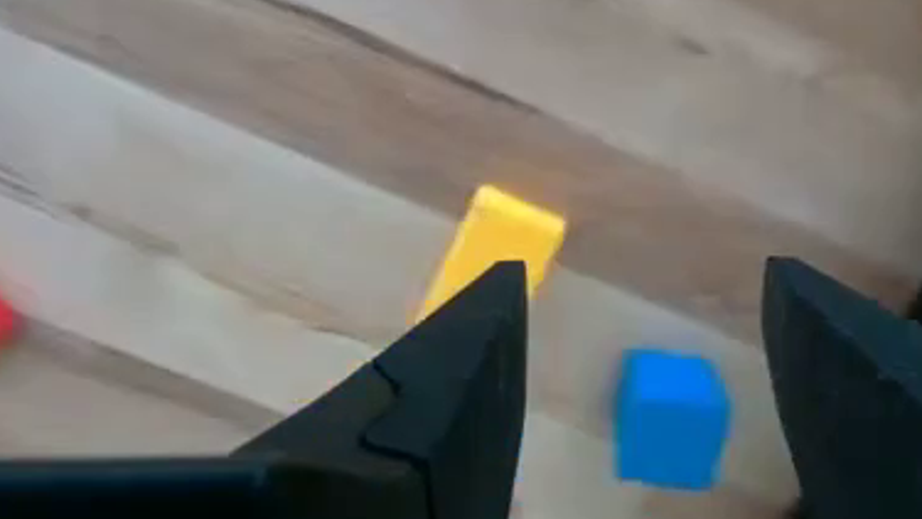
Prompt: To slide the blue block seen at <674, 407> toward the centre of the photo, which side of it should I push, right or left?
Response: right

Prompt: With a barrier placed midway between the blue block seen at <674, 407> and the yellow block seen at <510, 229>, which side of it in the image, left or right, would the arm reach to grab the blue block seen at <674, 407>?
Response: right

